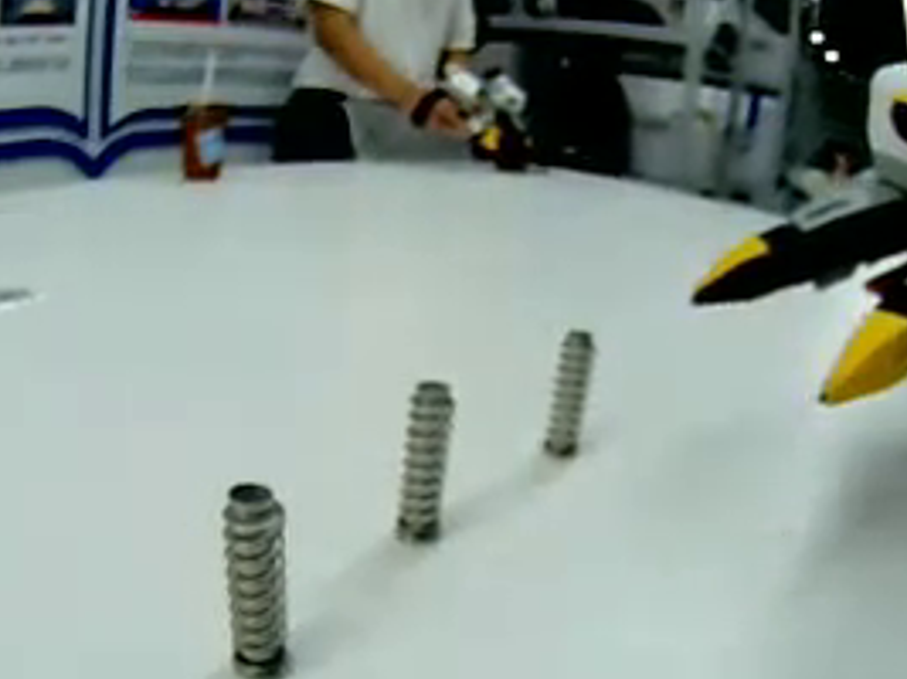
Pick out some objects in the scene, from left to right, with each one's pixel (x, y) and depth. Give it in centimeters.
1. metal spring: [253, 517]; 16.7 cm
2. metal spring: [429, 415]; 23.4 cm
3. metal spring: [575, 364]; 30.8 cm

